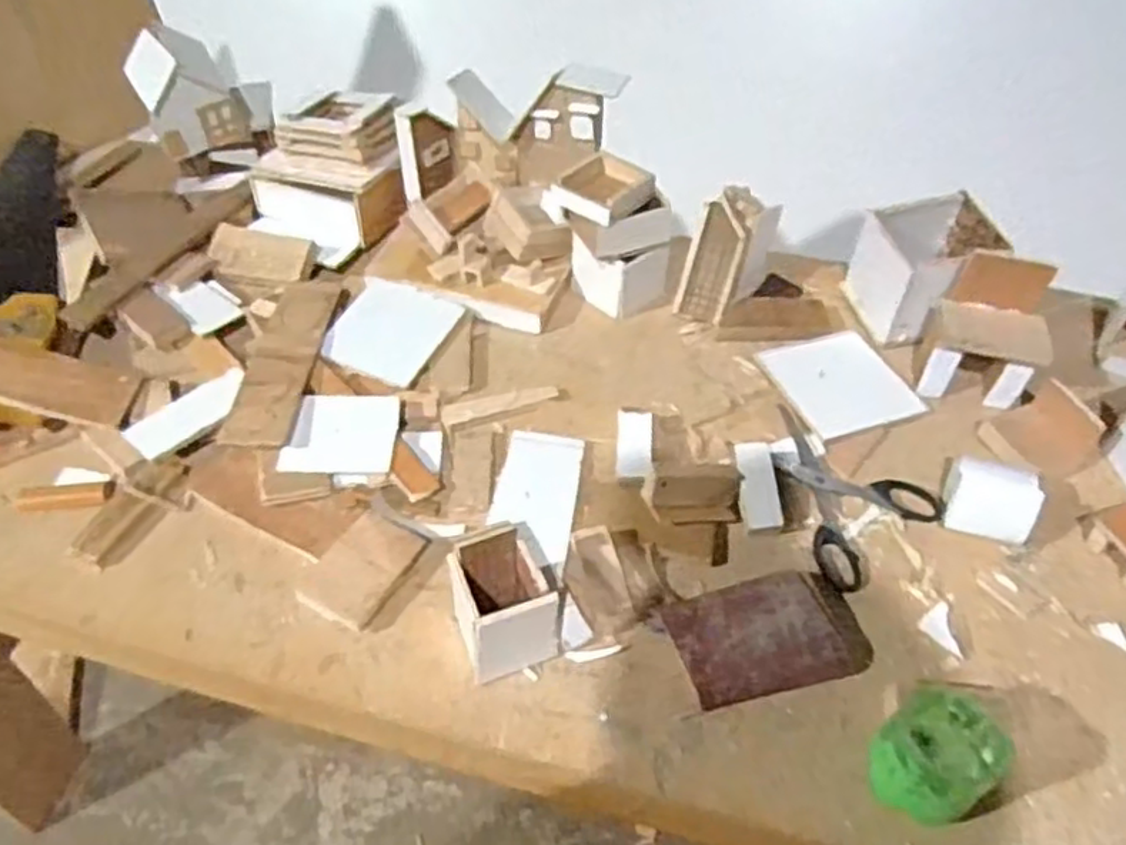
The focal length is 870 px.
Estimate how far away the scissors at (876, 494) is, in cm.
64.2
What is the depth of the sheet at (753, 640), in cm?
54.7
